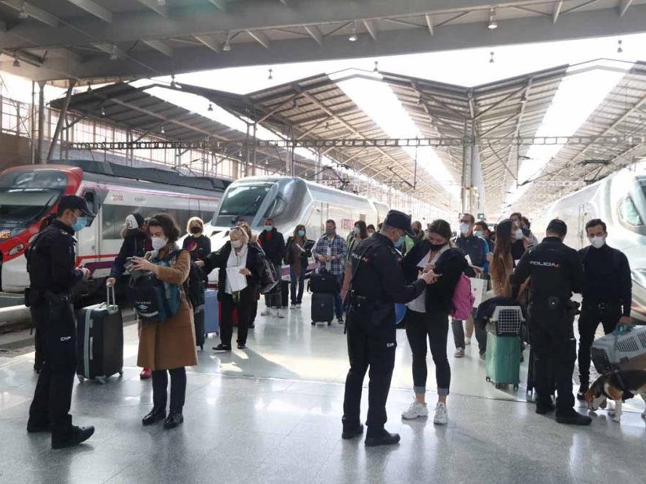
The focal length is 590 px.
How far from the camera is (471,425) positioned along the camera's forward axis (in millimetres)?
4551

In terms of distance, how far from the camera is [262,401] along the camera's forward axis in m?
5.02

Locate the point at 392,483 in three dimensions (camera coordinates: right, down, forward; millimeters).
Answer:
(411, 1430, 3500)

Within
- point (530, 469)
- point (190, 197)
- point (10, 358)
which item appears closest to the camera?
point (530, 469)

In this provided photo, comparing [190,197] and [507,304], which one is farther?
[190,197]

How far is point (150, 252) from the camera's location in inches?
172

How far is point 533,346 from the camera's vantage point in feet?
16.2

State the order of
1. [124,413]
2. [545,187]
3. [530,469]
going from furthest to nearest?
[545,187], [124,413], [530,469]

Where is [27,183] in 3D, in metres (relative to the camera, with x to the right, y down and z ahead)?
(-5.48, -1.09, 10.83)

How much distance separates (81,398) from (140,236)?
1.57m

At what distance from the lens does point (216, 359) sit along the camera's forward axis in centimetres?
652

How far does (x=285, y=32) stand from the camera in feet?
56.3

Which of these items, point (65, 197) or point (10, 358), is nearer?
point (65, 197)

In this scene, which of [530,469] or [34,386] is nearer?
[530,469]

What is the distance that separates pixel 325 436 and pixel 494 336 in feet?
6.91

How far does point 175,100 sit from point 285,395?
2127 cm

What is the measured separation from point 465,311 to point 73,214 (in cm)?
302

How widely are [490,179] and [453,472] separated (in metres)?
49.7

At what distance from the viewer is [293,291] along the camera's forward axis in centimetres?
1069

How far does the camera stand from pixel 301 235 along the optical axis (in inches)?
435

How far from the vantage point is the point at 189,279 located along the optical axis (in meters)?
4.68

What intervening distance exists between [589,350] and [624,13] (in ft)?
40.3

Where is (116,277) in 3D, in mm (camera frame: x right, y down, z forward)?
(-1983, 342, 5621)
